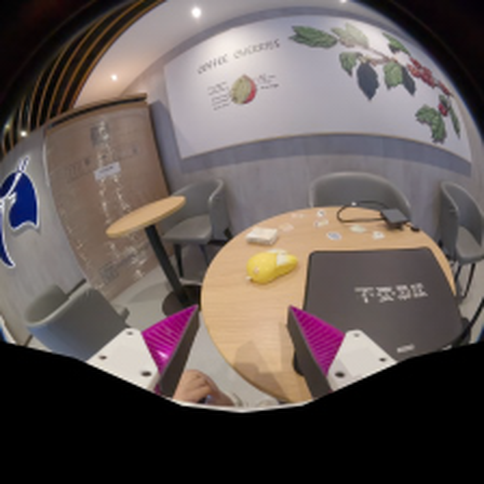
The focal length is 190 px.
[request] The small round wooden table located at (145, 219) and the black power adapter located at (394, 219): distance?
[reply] 103.8 centimeters
